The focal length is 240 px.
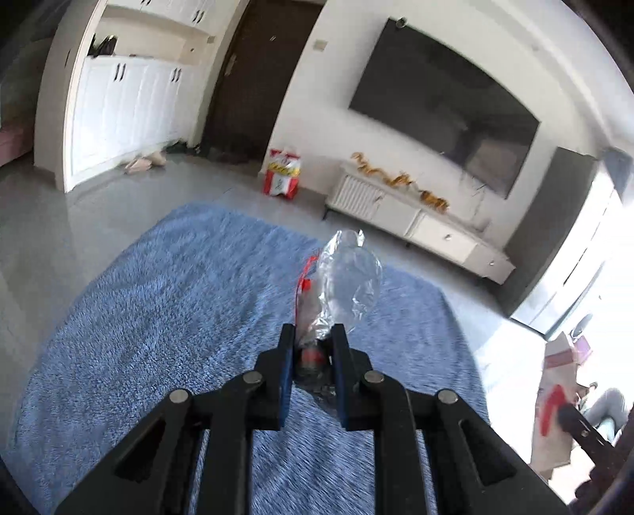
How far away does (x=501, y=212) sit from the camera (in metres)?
1.729

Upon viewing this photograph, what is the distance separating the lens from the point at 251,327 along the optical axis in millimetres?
280

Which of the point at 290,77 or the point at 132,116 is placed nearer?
the point at 132,116

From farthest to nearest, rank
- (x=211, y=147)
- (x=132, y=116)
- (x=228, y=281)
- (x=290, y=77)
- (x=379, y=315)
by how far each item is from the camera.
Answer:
(x=211, y=147) → (x=290, y=77) → (x=132, y=116) → (x=379, y=315) → (x=228, y=281)

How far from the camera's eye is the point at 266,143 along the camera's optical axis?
2302 mm

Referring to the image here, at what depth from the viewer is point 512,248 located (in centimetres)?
179.9

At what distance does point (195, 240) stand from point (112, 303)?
0.577 feet

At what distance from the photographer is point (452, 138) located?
145.1 cm

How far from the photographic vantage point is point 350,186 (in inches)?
61.83

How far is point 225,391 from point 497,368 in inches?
64.47

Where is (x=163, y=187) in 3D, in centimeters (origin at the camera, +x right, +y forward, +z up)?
(-103.5, 138.1, 54.5)

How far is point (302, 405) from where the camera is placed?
0.727ft

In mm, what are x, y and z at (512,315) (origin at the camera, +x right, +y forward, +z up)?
(1775, 1608, -429)

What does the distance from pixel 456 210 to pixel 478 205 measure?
0.234m

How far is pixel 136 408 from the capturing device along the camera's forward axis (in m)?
0.151

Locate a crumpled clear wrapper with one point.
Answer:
(345, 285)

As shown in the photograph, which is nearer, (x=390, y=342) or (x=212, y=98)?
(x=390, y=342)

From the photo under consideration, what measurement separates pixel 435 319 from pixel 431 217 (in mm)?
1425
